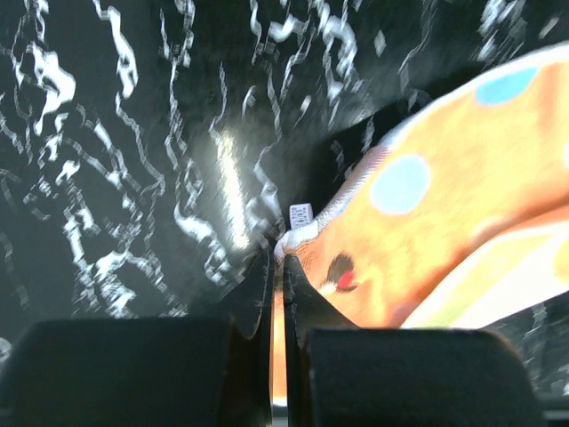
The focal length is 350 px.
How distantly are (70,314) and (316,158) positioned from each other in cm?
24.8

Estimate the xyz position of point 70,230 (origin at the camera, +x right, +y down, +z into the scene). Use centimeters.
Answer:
(-17.0, 1.1, 27.1)

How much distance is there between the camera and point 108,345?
0.106ft

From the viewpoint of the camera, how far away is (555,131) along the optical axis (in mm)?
225

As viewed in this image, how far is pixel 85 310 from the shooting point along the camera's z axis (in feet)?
0.965

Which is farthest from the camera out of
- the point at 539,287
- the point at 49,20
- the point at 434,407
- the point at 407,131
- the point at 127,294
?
the point at 127,294

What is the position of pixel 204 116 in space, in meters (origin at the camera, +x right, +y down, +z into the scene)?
(-0.056, -0.069, 0.239)

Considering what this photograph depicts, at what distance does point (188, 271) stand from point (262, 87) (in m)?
0.152

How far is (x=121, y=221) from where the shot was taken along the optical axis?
26.7 centimetres

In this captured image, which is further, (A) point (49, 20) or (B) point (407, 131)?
(A) point (49, 20)

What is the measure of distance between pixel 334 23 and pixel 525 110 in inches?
5.35

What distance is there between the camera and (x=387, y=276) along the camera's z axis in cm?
25.1

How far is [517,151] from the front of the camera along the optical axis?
0.231 meters

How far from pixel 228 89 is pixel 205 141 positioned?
1.55 inches

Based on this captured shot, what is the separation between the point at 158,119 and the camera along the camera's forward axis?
9.48 inches

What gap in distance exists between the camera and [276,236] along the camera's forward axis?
26.4 centimetres

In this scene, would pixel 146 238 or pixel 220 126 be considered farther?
pixel 146 238

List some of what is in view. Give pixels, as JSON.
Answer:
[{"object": "hem tag", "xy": [301, 214]}]
